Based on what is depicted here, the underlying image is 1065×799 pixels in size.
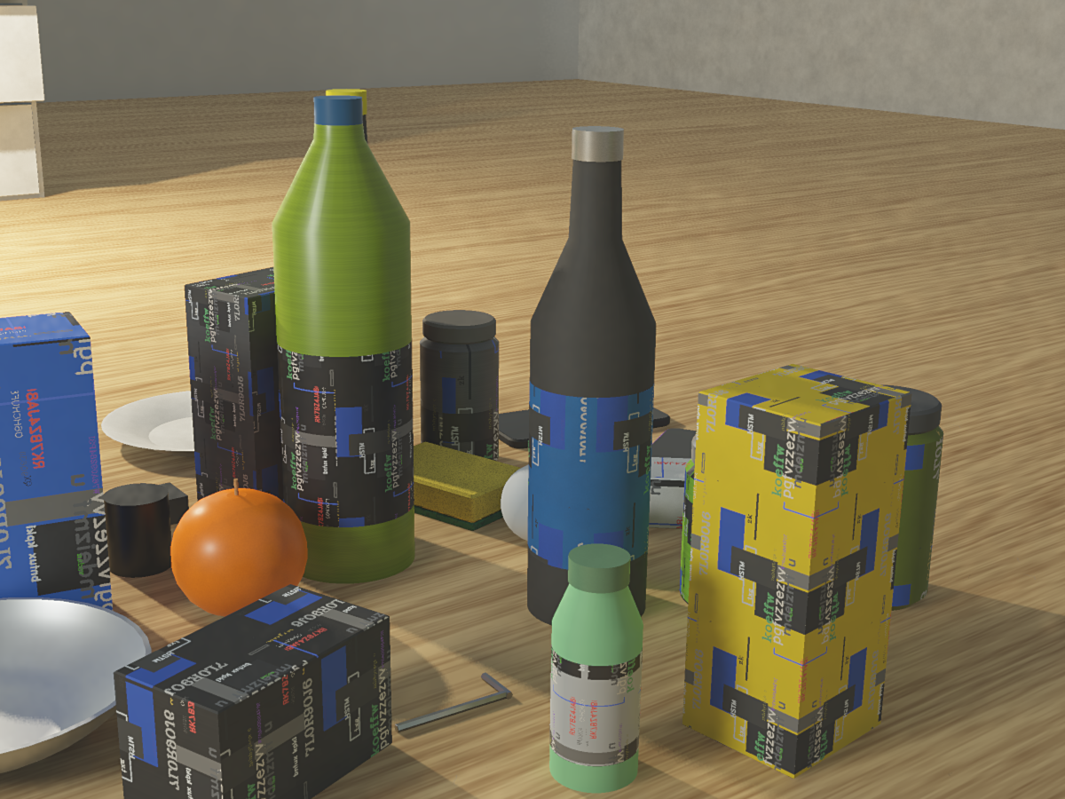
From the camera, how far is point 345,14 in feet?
15.464

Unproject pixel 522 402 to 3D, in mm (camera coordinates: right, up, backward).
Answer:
(-10, -3, -1318)

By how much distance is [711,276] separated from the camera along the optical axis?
6.169ft

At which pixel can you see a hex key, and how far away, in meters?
[459,708], 0.763 meters

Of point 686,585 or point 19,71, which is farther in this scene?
point 19,71

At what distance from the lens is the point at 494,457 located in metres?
1.138

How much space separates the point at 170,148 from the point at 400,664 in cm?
254.4

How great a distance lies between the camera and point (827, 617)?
693 millimetres

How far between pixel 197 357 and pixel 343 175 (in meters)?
0.181

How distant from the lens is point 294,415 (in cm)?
90.2

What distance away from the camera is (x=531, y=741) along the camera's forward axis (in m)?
0.737

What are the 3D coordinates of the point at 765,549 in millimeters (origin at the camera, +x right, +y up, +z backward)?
(115, -74, -689)

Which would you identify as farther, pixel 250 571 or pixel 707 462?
pixel 250 571

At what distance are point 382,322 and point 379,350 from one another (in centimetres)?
1.8

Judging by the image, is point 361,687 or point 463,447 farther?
point 463,447

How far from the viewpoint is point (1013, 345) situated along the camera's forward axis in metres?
1.544

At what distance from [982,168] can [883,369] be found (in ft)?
5.635

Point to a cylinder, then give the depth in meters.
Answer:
(138, 529), 0.920 meters

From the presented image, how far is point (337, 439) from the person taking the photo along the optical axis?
895mm
